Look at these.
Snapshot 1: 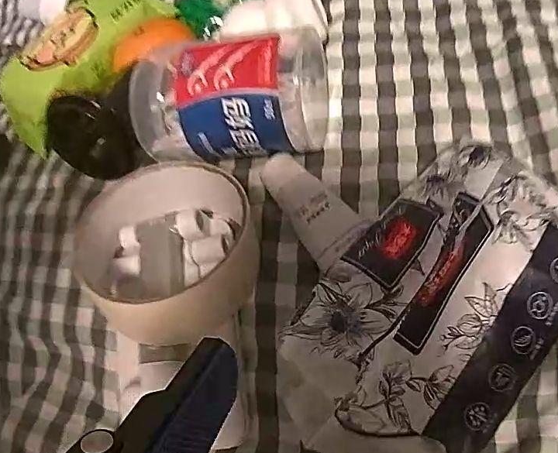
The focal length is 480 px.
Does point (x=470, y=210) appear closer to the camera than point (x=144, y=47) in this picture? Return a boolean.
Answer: true
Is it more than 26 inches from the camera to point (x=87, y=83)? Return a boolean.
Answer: false
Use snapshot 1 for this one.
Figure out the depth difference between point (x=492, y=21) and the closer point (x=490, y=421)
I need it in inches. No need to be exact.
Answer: 4
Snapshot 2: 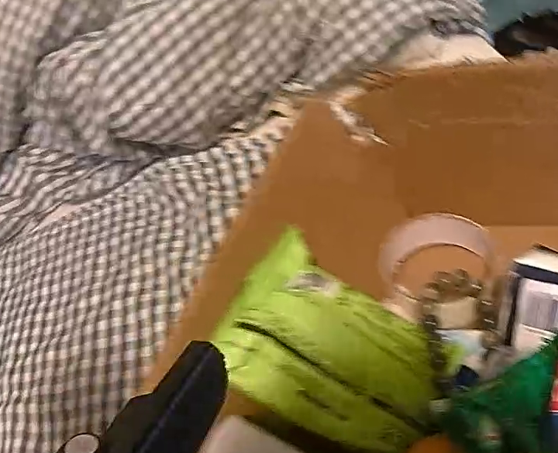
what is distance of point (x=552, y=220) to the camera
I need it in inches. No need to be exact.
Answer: 13
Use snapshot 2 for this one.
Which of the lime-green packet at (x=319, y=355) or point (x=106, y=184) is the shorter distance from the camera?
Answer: lime-green packet at (x=319, y=355)
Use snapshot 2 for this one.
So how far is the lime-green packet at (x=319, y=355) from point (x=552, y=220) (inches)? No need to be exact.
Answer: 9
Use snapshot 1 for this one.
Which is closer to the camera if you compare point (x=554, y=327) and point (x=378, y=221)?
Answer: point (x=554, y=327)
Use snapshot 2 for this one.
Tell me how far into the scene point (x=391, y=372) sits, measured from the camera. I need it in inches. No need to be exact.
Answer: 10
